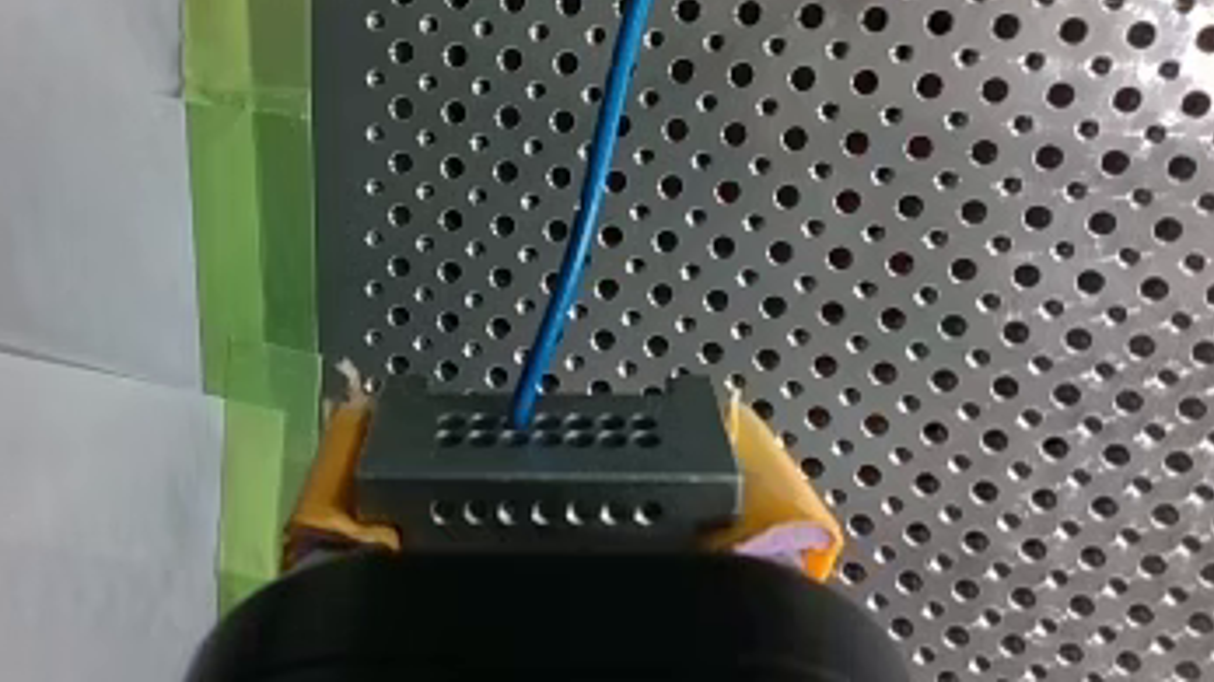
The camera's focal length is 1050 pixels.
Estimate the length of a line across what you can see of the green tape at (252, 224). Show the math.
Real size ≈ 4.7 cm
Edge pixels: (197, 225), (313, 223)
Apparent size = √((313 − 197)² + (225 − 223)²) = 116 px
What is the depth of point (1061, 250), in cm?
35.3
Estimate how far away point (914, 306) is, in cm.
36.5
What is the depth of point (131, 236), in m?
0.421
